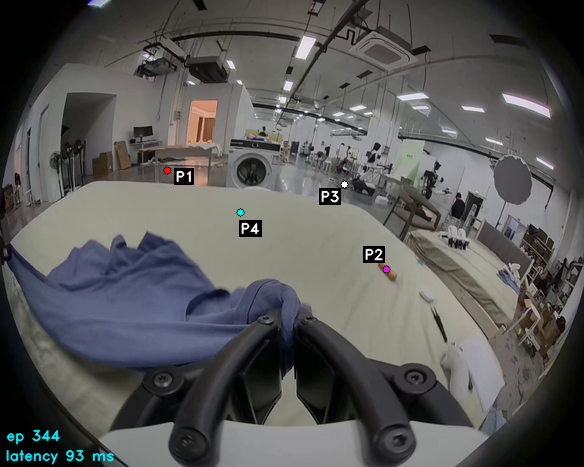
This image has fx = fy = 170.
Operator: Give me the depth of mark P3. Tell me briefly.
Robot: About 527 cm from the camera.
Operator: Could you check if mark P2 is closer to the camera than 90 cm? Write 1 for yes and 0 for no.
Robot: 1
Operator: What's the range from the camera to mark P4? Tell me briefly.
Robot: Looks like 61 cm.
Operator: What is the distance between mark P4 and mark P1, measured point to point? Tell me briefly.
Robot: 460 cm
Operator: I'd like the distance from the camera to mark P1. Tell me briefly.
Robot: 360 cm or so.
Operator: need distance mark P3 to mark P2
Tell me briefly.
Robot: About 531 cm apart.
